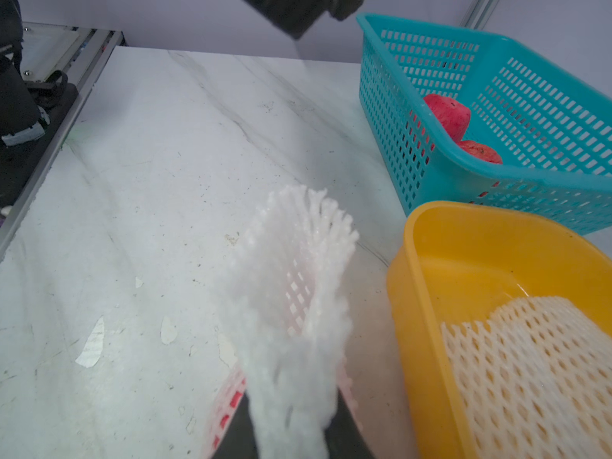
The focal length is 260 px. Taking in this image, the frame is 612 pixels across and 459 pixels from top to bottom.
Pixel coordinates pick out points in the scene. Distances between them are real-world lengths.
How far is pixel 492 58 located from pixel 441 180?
1.199 feet

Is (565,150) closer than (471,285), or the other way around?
(471,285)

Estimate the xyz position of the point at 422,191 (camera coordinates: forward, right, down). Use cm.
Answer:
(24.9, 10.7, -3.3)

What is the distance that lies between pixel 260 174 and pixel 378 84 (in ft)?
0.617

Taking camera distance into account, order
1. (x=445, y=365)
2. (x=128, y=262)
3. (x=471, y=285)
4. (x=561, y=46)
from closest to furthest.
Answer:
(x=445, y=365)
(x=128, y=262)
(x=471, y=285)
(x=561, y=46)

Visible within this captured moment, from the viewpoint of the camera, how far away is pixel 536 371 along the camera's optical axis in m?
0.162

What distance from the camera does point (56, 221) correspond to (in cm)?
21.0

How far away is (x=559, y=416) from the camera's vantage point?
14.6 centimetres

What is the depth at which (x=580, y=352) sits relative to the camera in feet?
0.577

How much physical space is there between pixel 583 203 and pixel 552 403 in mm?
163

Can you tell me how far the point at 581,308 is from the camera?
21.7 centimetres

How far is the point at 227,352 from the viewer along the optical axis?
180 millimetres

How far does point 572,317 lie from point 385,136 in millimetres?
229

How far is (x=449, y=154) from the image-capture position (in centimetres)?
18.7

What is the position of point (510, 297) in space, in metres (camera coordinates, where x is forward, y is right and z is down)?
(0.251, 0.185, 0.058)

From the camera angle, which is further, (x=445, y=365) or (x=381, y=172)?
(x=381, y=172)

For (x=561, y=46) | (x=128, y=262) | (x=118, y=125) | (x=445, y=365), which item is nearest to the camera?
(x=445, y=365)

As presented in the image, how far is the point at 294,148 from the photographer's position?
1.097 ft

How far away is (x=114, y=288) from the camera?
18.8 cm

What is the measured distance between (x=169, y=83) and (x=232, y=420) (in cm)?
44.3

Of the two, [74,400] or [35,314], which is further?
[35,314]

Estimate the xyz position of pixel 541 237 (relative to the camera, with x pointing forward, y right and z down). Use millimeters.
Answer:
(230, 194, 6)

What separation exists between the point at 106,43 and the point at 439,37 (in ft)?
1.826
